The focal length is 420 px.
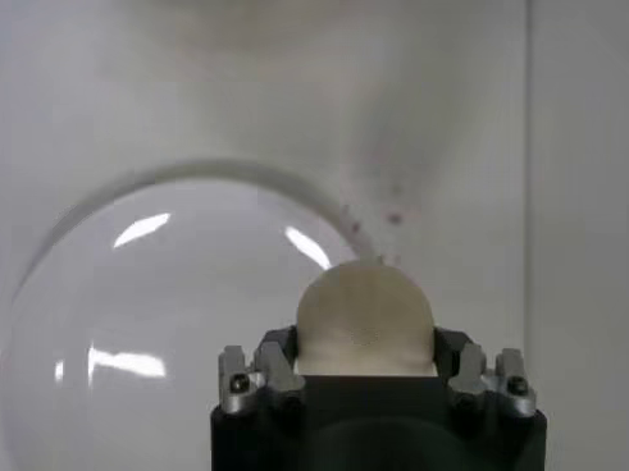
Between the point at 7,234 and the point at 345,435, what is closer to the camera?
the point at 345,435

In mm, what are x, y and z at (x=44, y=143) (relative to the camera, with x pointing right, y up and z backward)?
(-226, 77, -366)

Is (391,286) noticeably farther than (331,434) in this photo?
Yes

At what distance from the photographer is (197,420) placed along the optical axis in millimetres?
374

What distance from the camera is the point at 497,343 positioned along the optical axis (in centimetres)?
41.8

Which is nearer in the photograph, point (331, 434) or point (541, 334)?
point (331, 434)

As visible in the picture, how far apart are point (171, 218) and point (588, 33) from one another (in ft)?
1.58

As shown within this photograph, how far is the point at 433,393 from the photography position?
0.498 ft

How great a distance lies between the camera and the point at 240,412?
0.14 metres

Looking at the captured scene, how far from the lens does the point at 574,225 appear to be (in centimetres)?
41.8

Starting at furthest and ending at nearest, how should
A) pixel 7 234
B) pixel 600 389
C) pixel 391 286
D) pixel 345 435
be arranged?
pixel 600 389, pixel 7 234, pixel 391 286, pixel 345 435

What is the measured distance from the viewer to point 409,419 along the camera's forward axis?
137 mm

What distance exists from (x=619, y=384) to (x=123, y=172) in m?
0.52

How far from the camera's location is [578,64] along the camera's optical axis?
43.7 centimetres

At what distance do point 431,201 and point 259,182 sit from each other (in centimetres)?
16.9

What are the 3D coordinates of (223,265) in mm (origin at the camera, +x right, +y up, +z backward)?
(-80, -27, -380)

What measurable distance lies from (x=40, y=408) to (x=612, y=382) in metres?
0.53

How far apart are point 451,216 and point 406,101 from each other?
0.406 ft

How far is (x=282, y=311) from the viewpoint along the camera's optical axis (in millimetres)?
387

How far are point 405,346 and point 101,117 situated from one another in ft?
1.06

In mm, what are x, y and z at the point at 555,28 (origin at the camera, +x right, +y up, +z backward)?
(261, 224, -434)

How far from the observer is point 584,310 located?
16.09 inches

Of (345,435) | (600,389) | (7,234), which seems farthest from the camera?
(600,389)
